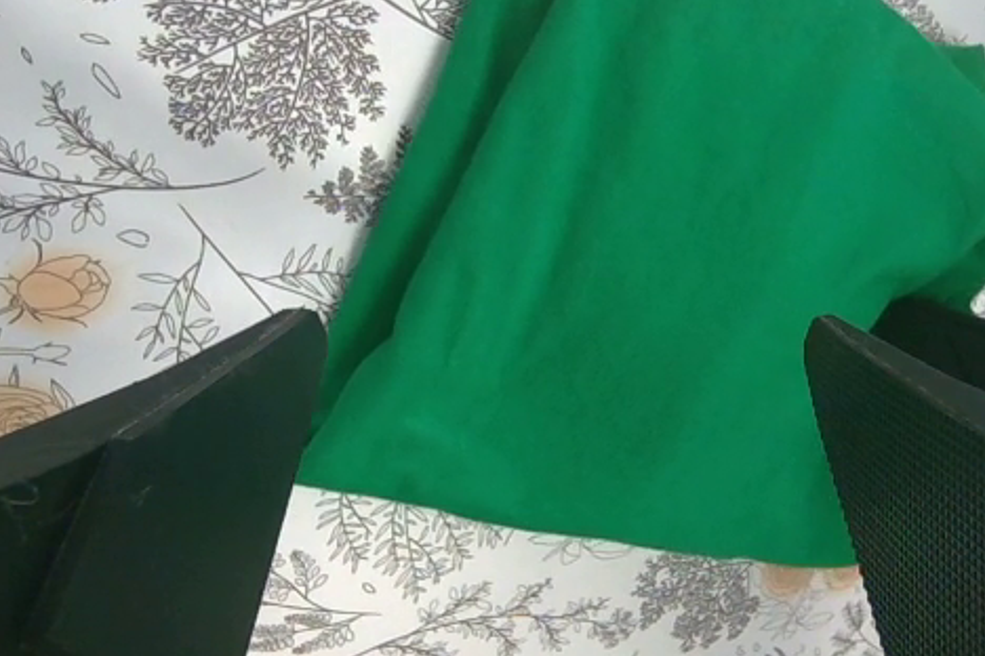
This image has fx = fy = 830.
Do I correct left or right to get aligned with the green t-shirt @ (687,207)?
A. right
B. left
A
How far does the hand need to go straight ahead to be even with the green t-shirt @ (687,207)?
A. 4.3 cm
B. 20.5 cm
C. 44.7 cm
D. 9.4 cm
D
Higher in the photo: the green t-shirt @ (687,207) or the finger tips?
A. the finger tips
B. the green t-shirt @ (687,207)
B
